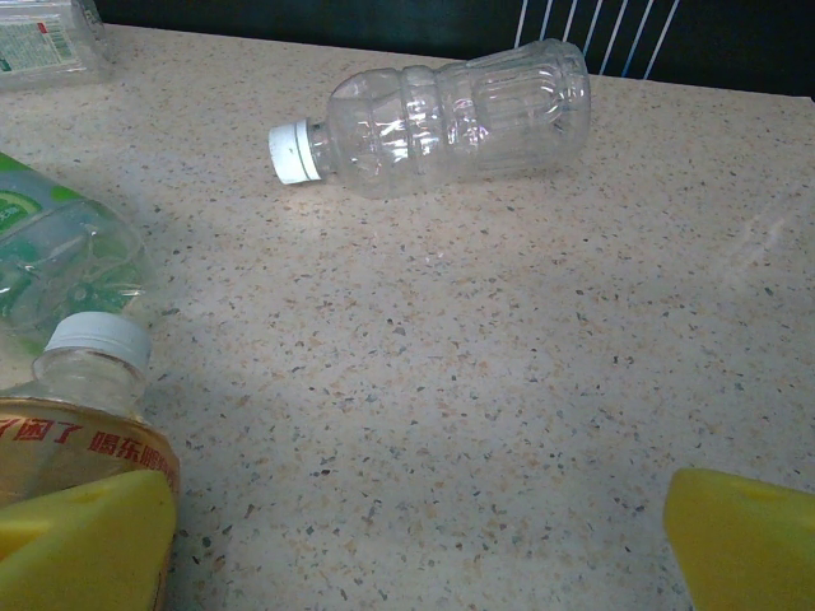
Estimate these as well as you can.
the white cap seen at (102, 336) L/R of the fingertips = Left
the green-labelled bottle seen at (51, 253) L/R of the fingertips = Left
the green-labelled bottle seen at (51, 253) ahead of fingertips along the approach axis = 8.9 cm
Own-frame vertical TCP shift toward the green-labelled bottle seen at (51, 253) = Up
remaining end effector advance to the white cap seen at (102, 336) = 6.8 cm
